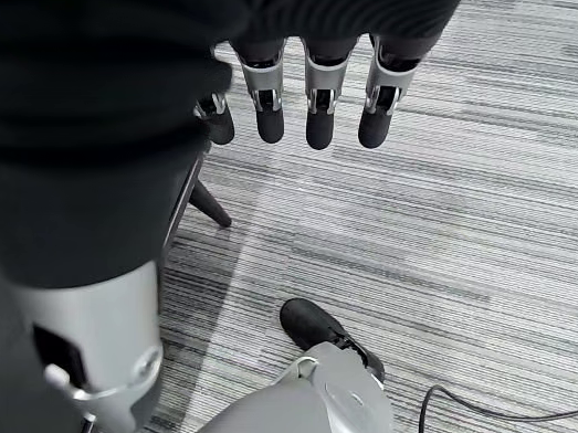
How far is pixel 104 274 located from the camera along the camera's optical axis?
65 millimetres

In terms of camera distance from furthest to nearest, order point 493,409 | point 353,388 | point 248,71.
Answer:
point 493,409 → point 353,388 → point 248,71

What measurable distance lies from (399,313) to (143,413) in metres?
0.494

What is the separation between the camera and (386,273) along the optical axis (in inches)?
21.92

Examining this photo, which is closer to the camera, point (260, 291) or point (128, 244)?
point (128, 244)

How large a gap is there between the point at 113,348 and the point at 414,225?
0.559m

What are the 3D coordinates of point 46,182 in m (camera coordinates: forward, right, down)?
(0.051, -0.035, -0.005)

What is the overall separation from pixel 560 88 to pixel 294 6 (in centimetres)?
75.6

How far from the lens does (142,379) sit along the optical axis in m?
0.086

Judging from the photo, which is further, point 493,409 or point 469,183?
point 469,183

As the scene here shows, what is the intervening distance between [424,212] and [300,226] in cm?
21.1

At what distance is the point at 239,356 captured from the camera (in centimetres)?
54.6

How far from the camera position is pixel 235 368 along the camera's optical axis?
54.1 centimetres

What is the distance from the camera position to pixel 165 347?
564 millimetres

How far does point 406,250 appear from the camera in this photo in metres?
0.565

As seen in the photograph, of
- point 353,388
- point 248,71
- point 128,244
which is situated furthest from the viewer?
point 353,388

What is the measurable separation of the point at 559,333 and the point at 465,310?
12.8 cm

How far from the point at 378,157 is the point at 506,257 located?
0.859 ft

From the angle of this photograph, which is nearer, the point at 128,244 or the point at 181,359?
the point at 128,244

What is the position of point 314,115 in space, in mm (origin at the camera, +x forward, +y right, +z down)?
(192, 14, -55)

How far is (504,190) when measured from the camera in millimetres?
576

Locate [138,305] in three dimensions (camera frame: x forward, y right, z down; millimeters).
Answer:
(76, -32, 19)

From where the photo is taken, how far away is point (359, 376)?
317mm
